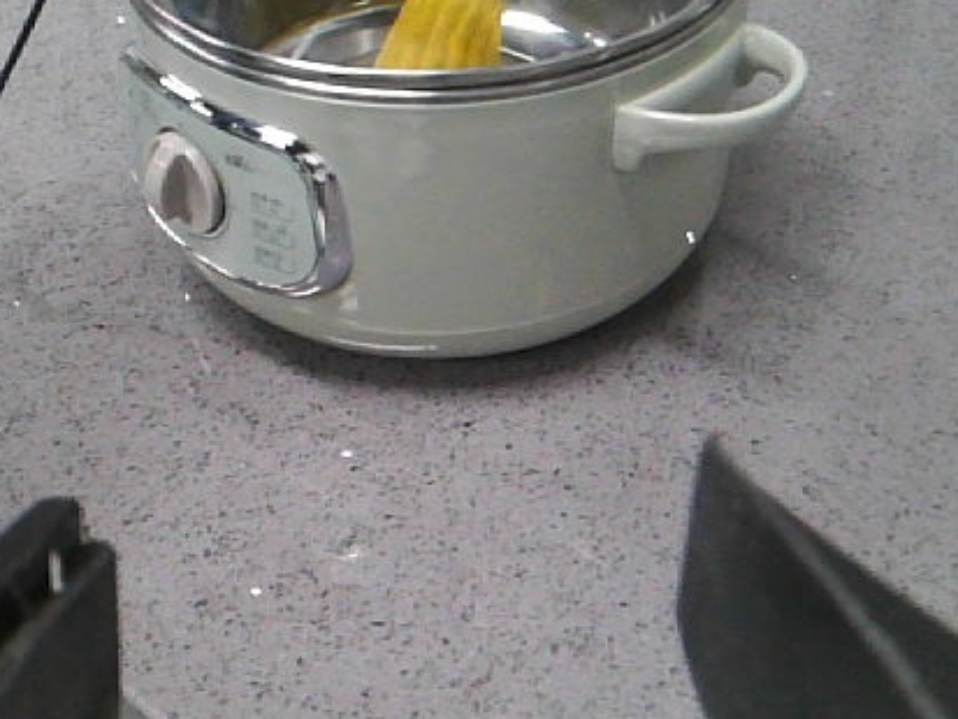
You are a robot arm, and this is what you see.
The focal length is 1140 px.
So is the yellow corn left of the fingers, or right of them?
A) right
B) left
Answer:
A) right
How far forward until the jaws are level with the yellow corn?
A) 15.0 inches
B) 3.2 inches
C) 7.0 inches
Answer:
A) 15.0 inches
